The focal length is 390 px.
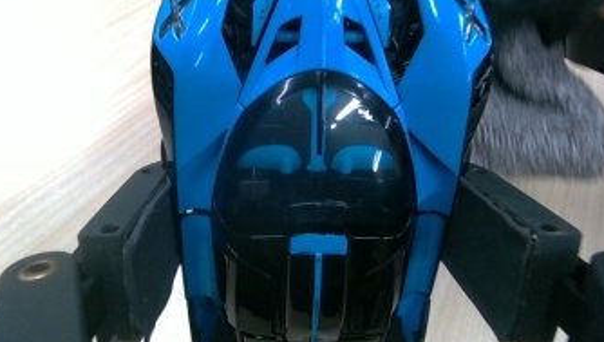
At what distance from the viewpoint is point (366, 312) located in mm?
83

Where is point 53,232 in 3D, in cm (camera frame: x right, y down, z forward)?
(-12.6, 3.1, 19.0)

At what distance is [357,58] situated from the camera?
72 mm

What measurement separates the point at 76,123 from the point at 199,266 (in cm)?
19.5

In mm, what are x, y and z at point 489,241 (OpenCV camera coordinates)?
(33, 13, 73)

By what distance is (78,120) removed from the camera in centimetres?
23.3

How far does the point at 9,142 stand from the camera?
21.4cm

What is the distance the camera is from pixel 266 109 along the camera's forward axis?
0.073m

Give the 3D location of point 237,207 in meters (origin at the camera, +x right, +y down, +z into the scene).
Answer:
(-0.013, 0.007, 0.077)

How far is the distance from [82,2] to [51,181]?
0.177 m

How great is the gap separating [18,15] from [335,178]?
1.059 feet

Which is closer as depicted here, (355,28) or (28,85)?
(355,28)

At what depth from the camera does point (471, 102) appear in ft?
0.245

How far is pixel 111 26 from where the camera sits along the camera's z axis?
292 mm

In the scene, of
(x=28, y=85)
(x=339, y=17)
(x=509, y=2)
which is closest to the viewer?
(x=339, y=17)

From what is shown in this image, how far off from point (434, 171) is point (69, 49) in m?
0.284

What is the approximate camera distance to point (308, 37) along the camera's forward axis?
7.2cm

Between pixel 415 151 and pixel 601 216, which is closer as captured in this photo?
pixel 415 151

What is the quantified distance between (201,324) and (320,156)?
4.8cm

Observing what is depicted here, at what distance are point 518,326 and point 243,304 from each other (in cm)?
5.0

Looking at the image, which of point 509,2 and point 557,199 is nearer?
point 509,2

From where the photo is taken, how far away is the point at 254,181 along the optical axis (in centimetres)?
7.6

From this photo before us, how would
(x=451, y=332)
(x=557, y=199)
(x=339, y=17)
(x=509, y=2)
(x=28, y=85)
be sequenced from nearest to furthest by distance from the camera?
(x=339, y=17) → (x=509, y=2) → (x=451, y=332) → (x=28, y=85) → (x=557, y=199)
